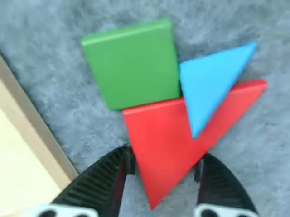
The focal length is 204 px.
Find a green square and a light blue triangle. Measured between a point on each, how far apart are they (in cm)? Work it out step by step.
Green square: at (134, 63), depth ≈ 8.8 cm
Light blue triangle: at (213, 86), depth ≈ 8.6 cm
Difference in the image plane ≈ 3.5 cm
Depth difference = 8.8 - 8.6 = 0.2 cm
Total distance = √(difference in the image plane² + depth difference²) = √(3.5² + 0.2²) = 3.5 cm
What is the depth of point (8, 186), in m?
0.129
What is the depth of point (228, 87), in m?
0.086
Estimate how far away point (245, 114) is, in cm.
10.8
